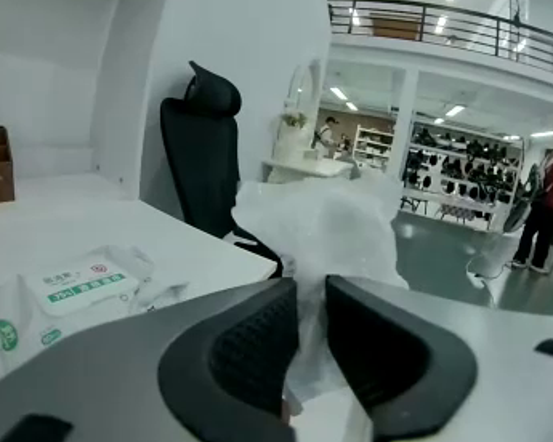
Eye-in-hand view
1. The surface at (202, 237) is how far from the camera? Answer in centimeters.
44.1 centimeters
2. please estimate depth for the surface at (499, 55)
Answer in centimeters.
228.2 centimeters
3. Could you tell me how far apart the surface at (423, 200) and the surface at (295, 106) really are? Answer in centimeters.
334.0 centimeters
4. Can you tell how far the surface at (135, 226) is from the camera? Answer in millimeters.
423 millimeters
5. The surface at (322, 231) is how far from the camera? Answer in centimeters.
11.7 centimeters
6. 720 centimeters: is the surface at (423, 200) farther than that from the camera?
no
